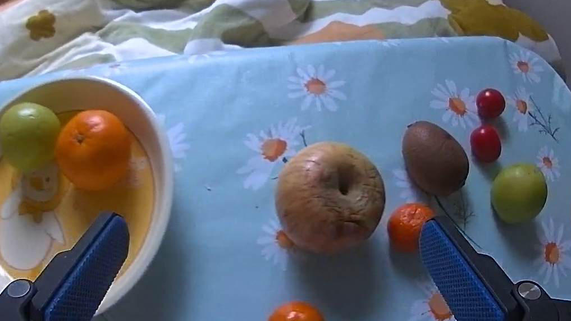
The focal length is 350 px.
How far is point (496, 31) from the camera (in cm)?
53.6
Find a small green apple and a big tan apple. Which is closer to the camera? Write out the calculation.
Small green apple: pixel (519, 193), depth: about 22.3 cm
Big tan apple: pixel (329, 197), depth: about 19.2 cm
Depths: 19.2 < 22.3
Closer: big tan apple
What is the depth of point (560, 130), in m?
0.309
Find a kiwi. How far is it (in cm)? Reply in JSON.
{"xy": [435, 157], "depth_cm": 24.4}
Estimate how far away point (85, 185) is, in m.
0.212
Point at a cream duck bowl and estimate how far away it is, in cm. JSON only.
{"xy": [160, 166], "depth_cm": 22.8}
